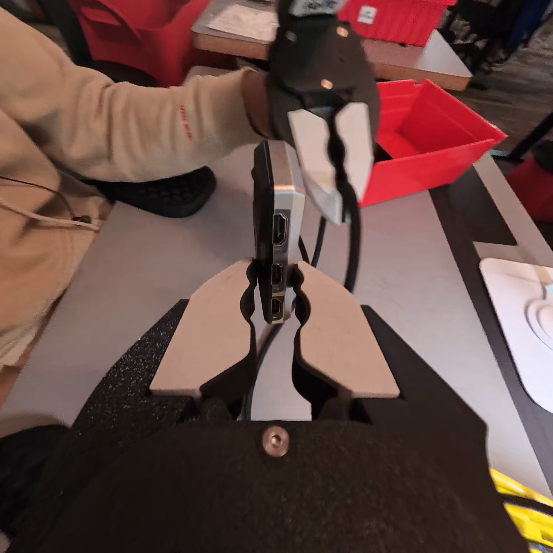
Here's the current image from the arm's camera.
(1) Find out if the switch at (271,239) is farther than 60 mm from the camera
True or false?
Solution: true
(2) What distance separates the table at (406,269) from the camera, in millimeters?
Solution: Close to 366 mm.
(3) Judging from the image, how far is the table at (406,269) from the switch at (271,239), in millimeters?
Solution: Straight line: 332 mm.
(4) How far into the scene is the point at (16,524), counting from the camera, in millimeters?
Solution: Estimated at 179 mm.
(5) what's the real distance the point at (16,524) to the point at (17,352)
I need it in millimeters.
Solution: roughly 158 mm
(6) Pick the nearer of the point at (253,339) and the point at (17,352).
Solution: Looks like the point at (253,339).
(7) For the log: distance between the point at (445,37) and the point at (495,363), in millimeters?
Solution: They're about 4412 mm apart.
